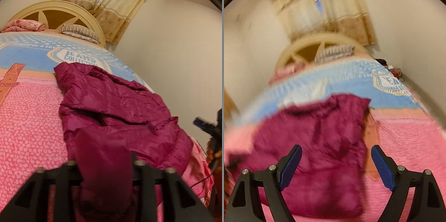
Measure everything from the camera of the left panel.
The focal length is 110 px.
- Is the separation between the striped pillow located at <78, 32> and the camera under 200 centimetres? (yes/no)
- yes
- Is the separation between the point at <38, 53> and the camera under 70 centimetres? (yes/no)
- yes
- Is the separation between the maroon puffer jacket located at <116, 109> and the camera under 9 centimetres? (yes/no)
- no
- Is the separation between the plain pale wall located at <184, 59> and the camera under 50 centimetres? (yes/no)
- no
